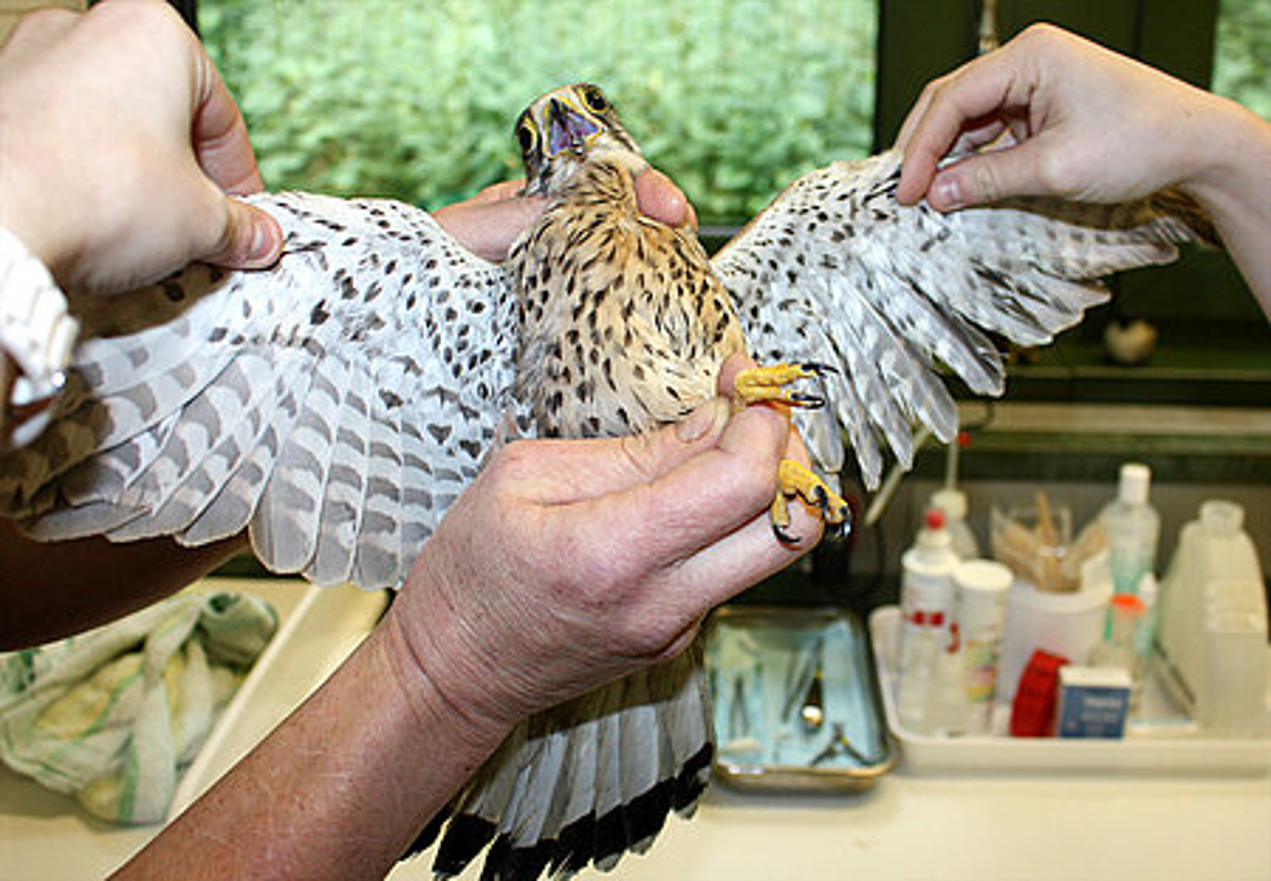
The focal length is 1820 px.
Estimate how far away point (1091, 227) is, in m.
0.975
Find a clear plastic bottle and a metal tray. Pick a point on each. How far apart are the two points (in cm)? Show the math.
Clear plastic bottle: pixel (925, 616), depth ≈ 134.3 cm
Metal tray: pixel (795, 701), depth ≈ 137.3 cm
Gap across the image ≈ 11.5 cm
Depth gap = 137.3 − 134.3 = 3.0 cm
Total distance = √(gap across the image² + depth gap²) = √(11.5² + 3.0²) = 11.9 cm
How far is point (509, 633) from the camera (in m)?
0.801
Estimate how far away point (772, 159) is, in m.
1.581
